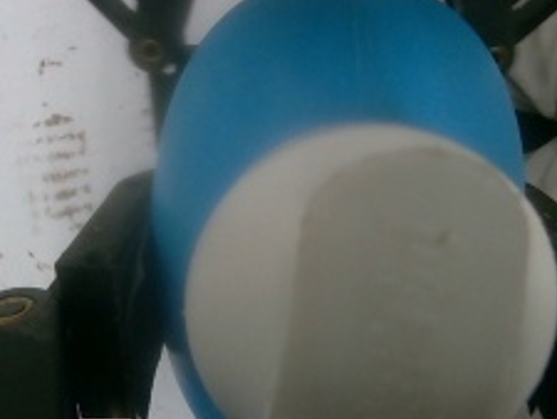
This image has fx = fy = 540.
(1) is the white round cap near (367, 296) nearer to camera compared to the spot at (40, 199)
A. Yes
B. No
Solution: A.
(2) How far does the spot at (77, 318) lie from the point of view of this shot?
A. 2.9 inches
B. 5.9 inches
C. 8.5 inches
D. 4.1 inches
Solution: A.
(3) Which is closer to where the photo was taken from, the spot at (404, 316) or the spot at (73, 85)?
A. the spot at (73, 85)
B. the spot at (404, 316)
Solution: B.
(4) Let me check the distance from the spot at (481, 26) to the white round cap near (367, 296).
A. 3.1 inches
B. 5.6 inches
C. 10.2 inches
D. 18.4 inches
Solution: A.
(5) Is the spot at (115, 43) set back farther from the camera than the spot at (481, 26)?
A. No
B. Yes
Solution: B.
